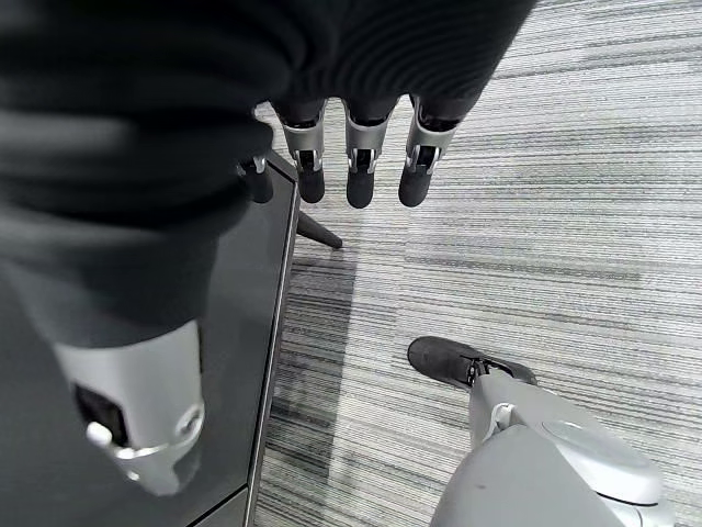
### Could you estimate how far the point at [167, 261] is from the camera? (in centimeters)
6.4 centimeters.

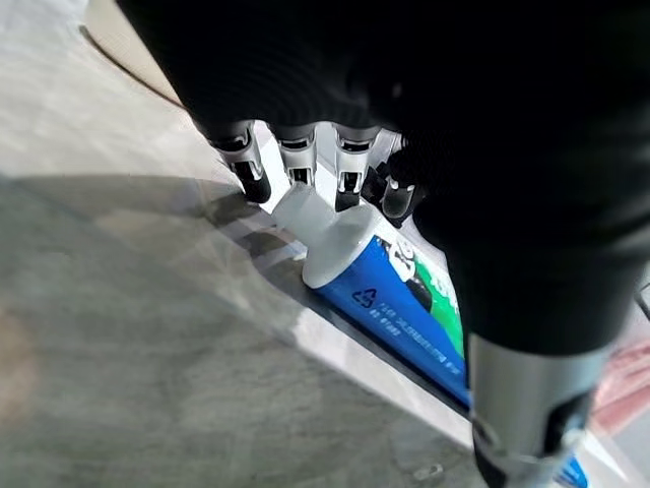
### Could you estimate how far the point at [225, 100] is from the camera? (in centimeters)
7.1 centimeters.

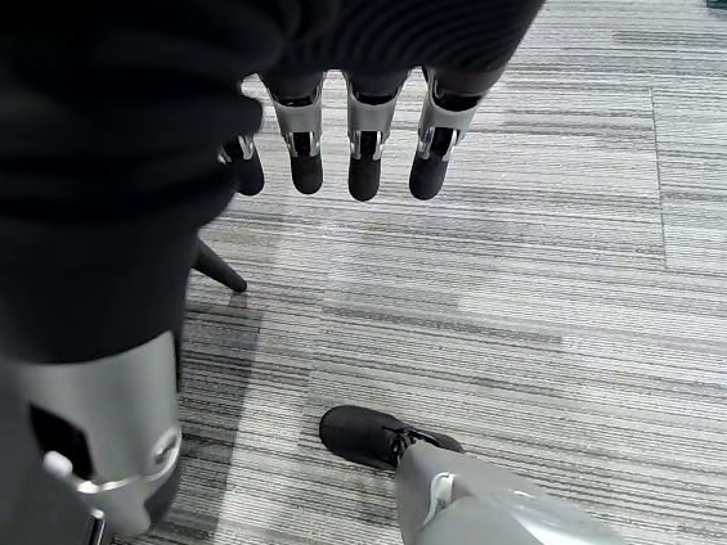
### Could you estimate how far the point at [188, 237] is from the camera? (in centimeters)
6.9 centimeters.

